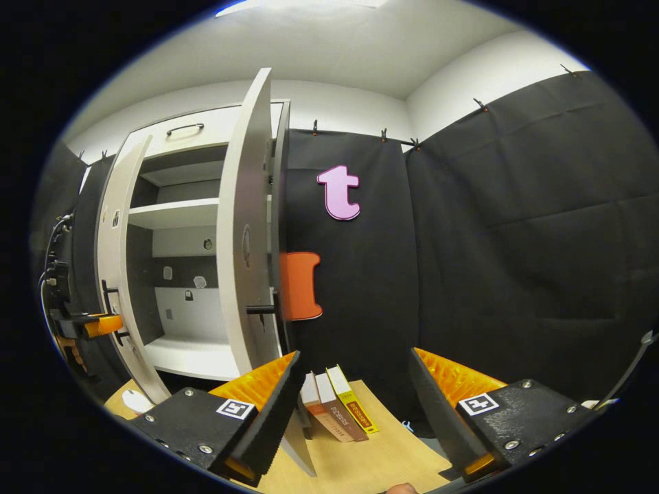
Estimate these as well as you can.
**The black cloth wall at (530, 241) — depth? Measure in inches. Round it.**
Looks like 11 inches.

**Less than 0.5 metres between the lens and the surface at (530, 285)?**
yes

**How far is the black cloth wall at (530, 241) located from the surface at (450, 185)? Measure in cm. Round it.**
~25 centimetres

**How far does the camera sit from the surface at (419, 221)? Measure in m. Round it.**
Depth: 0.56 metres.

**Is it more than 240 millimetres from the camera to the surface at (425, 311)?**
yes

